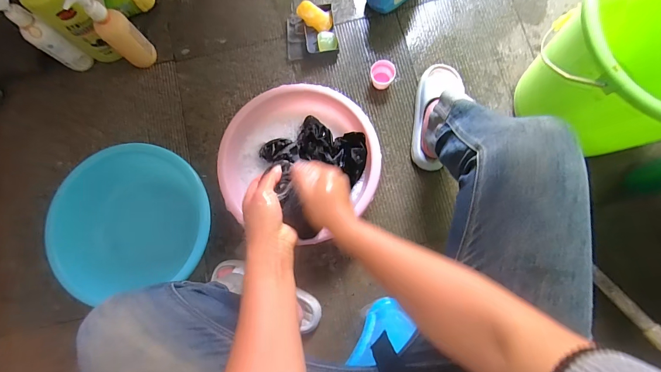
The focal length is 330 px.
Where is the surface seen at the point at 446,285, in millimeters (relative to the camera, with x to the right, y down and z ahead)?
(116, 100, 333)

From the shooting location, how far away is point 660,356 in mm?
624

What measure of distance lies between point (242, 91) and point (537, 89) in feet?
2.231

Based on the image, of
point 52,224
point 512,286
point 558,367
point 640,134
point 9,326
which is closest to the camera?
point 558,367

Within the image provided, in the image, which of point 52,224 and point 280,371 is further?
point 52,224

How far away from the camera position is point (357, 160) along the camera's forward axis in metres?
0.721

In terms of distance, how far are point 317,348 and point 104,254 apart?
52.9 centimetres

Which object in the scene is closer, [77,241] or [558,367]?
[558,367]

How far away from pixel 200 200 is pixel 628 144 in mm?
846

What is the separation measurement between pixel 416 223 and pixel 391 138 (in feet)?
0.704

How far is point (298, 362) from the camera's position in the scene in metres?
0.345

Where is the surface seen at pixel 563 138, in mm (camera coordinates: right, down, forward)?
(251, -51, 357)

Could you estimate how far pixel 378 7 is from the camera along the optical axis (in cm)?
83.0

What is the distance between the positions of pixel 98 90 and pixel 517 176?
0.959 metres

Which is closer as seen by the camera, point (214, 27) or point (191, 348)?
point (191, 348)

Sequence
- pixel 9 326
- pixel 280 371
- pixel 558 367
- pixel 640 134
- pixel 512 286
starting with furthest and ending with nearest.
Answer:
pixel 9 326, pixel 640 134, pixel 512 286, pixel 280 371, pixel 558 367

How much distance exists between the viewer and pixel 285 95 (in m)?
0.745

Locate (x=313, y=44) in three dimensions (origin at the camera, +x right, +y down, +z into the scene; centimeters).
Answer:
(-4.2, -36.0, 84.4)

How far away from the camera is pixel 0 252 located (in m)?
0.804

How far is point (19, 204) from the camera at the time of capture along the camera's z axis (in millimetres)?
817

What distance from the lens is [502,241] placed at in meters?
0.365

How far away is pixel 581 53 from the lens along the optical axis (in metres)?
0.526

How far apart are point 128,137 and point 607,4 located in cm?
108.3
